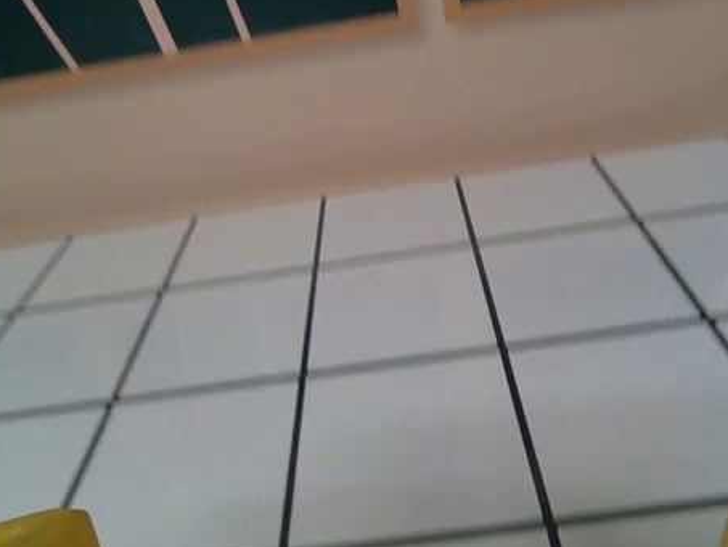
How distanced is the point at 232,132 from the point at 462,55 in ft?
0.587

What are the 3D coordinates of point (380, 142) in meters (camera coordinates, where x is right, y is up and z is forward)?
(0.013, 0.099, 0.488)

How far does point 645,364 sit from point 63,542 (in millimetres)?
258

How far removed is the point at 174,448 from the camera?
11.48 inches

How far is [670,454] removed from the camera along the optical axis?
0.238m

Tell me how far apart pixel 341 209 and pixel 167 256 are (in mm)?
125

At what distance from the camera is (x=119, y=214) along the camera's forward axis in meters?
0.521

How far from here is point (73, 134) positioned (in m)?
0.492

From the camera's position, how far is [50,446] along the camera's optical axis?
1.008ft

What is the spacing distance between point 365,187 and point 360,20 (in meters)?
0.117

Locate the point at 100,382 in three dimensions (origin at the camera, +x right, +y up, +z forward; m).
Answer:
(-0.141, -0.058, 0.342)

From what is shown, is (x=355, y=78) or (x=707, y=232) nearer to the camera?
(x=707, y=232)

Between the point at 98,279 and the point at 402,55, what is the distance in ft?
0.859

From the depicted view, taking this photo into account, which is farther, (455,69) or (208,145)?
(208,145)

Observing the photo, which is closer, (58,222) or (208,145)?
(208,145)

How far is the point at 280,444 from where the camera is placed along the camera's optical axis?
28.1 cm

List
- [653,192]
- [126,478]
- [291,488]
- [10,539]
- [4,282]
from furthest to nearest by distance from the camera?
1. [4,282]
2. [653,192]
3. [126,478]
4. [291,488]
5. [10,539]

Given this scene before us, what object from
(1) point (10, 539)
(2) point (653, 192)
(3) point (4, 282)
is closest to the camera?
(1) point (10, 539)

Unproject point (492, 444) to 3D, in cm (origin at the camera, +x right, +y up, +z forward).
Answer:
(5.4, -7.1, 25.9)

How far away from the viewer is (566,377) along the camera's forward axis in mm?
283

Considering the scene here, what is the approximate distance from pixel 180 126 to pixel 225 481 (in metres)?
0.305

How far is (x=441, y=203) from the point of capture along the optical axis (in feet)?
1.454

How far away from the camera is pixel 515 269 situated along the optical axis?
0.361 meters
